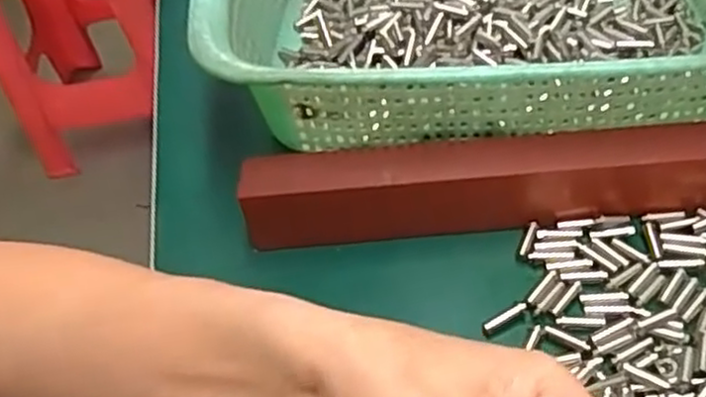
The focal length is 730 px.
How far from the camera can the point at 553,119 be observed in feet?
1.130

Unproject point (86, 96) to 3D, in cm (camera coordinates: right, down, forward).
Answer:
(-48.4, -18.9, 147.4)

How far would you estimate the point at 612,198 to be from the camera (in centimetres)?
33.9

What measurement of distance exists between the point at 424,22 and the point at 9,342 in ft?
0.787

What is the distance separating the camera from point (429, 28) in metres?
0.390

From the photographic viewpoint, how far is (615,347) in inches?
11.39

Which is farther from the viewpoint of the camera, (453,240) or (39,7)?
(39,7)

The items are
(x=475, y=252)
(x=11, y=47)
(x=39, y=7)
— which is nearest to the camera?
(x=475, y=252)

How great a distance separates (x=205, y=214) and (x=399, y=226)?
0.110m

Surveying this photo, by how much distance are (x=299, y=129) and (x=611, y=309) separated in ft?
0.565

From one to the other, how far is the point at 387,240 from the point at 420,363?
0.140 meters

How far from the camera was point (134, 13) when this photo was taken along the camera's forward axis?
1.390 m

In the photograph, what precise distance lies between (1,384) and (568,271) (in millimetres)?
233

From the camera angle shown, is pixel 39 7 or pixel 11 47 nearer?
pixel 11 47

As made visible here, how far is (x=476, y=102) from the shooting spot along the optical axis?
34.1 cm

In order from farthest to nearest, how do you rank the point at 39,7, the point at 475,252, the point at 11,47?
1. the point at 39,7
2. the point at 11,47
3. the point at 475,252

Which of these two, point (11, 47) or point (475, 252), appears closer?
point (475, 252)

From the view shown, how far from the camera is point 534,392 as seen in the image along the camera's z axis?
0.221 m

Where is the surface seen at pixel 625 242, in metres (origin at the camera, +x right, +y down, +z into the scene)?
(0.128, 0.020, 0.327)

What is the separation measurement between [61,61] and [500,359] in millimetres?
1769

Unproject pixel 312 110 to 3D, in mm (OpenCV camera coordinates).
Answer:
(-17, -41, 355)

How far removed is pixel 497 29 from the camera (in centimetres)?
38.5

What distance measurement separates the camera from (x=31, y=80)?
57.12 inches
